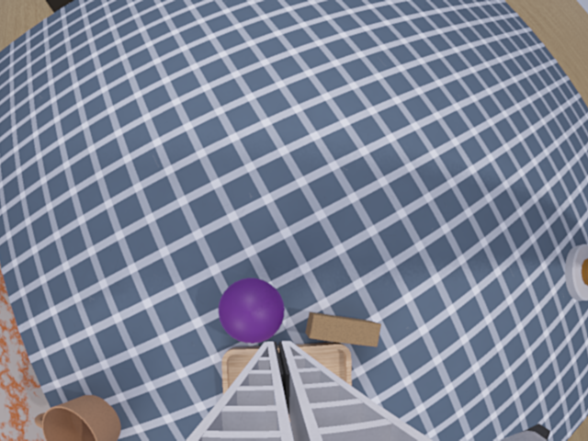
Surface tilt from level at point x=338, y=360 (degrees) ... 0 degrees
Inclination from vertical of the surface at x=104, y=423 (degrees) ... 3 degrees
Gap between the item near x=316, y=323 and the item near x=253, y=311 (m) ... 0.028 meters
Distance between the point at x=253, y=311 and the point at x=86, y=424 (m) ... 0.284 meters
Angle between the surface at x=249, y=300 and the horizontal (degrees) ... 20 degrees
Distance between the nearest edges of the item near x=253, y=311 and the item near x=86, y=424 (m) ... 0.189 meters
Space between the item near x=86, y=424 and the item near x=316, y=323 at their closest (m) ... 0.255 meters
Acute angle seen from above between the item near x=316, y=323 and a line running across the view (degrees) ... 10 degrees
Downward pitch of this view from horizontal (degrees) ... 77 degrees
